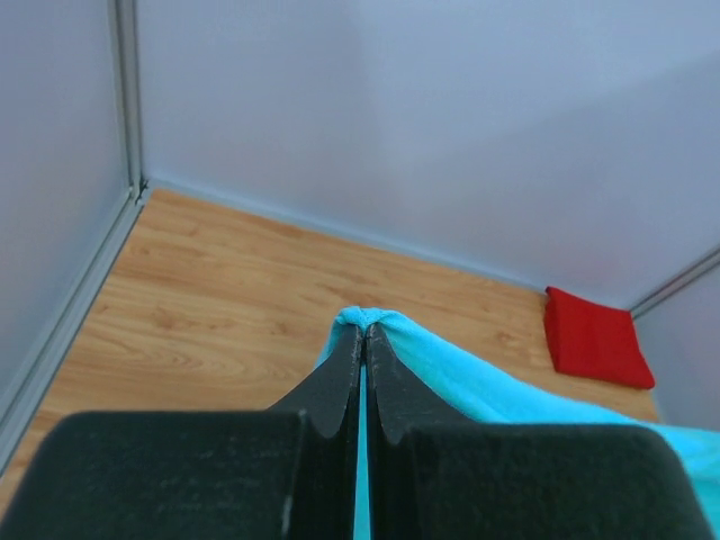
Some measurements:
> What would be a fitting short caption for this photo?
Gripper handling fabric on a wooden surface
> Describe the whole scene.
A dark gripper holds up a piece of bright turquoise fabric over a light wood-look surface. A folded red cloth item lies near the right-hand corner. Plain pale walls with metal framing enclose the area.
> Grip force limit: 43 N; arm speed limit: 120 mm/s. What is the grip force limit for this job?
43 N
> The spot at pixel [641, 455] or the spot at pixel [641, 377]: which one is nearer the camera?
spot at pixel [641, 455]
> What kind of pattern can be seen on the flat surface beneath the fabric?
Wood grain
